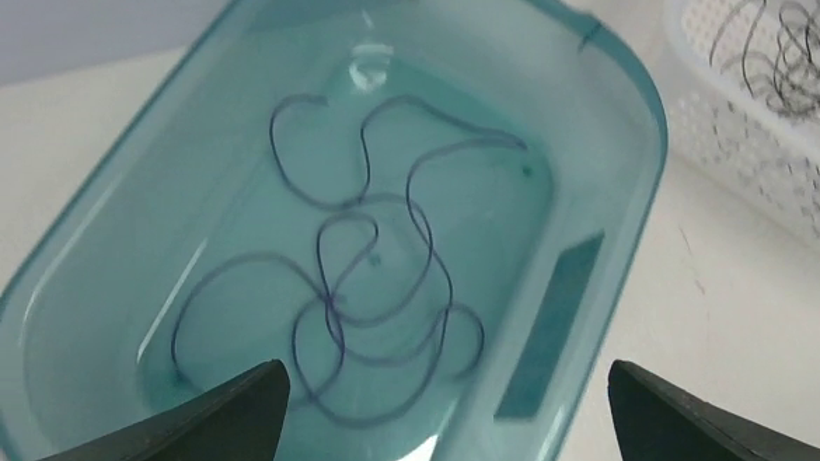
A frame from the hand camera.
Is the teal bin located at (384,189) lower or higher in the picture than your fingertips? In the picture, the teal bin located at (384,189) appears higher than the fingertips.
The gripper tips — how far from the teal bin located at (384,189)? About 24.3 centimeters.
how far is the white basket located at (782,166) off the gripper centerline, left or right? That's 22.3 centimeters right.
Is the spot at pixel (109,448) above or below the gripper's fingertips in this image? The spot at pixel (109,448) appears below the gripper's fingertips in the image.
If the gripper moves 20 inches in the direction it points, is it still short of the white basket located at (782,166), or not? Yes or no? no
